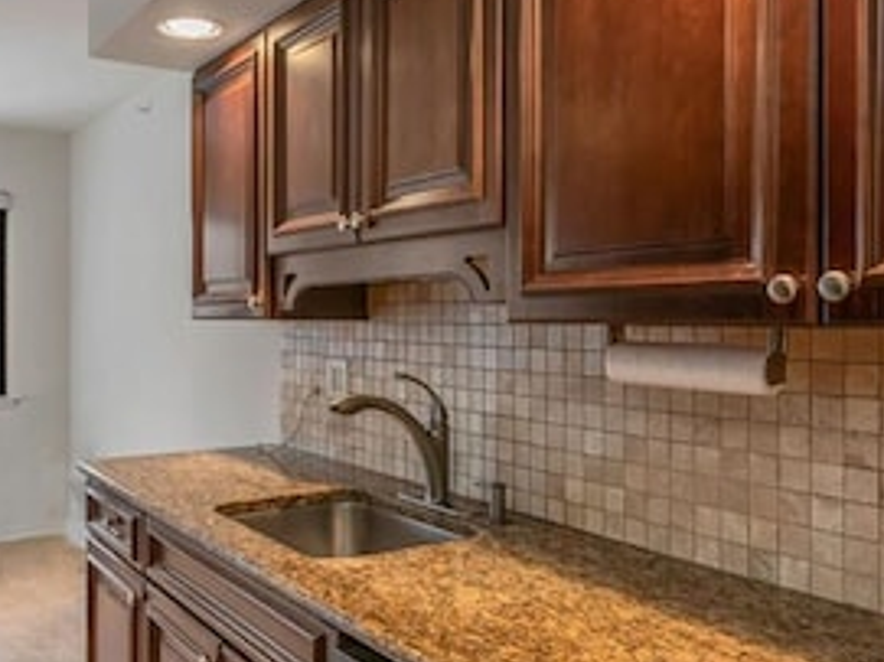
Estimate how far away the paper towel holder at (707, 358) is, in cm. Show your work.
Edges: (604, 359), (787, 361)
Real size ~ 26.0 cm
Apparent size = sqrt((787 - 604)**2 + (361 - 359)**2) = 183 px
Focal length ~ 910 px
Distance from the camera = focal length * real size / apparent size = 910 * 26.0 / 183 = 129.3 cm
